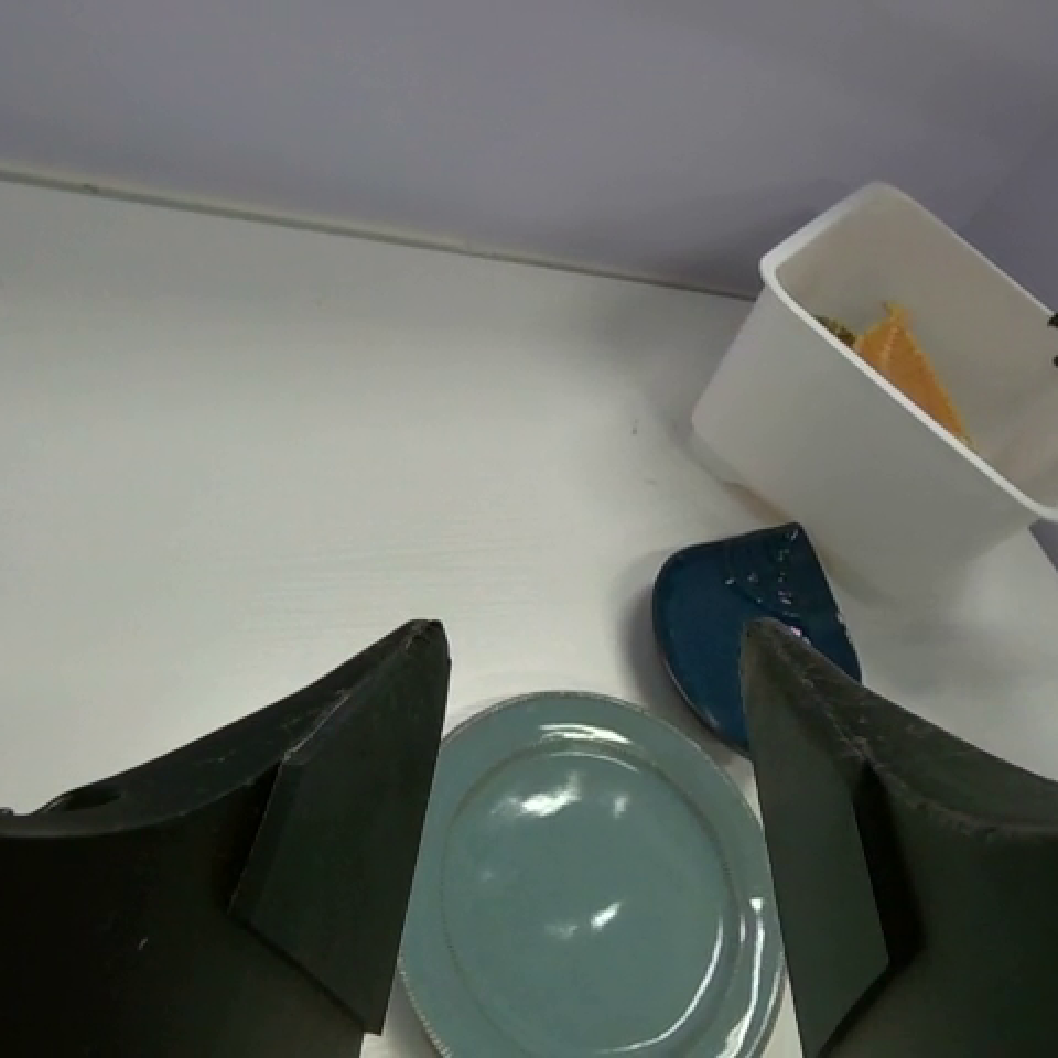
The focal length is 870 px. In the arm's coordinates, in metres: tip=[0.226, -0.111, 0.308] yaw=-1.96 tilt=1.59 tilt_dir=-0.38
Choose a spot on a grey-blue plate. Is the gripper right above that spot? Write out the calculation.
Grey-blue plate: at (589, 920)
Where the gripper would land: (297, 1004)
Error right in the picture ≈ 0.131 m
Error up in the picture ≈ 0.052 m
Picture right, in the arm's axes = (cos(yaw), sin(yaw)) = (cos(-1.96), sin(-1.96)) = (-0.379, -0.925)
Picture up, in the arm's axes = (-sin(yaw), cos(yaw)) = (0.925, -0.379)
Move = error right × picture right + error up × picture up = 0.131 × (-0.379, -0.925) + 0.052 × (0.925, -0.379) = (-0.002, -0.141) m
New position = tip + move = (0.226, -0.111) + (-0.002, -0.141) = (0.224, -0.252) m
Length of the move = √((-0.002)² + (-0.141)²) = 0.141 m
Lined up (within 0.02 m)? 0.141 ≥ 0.02, so no
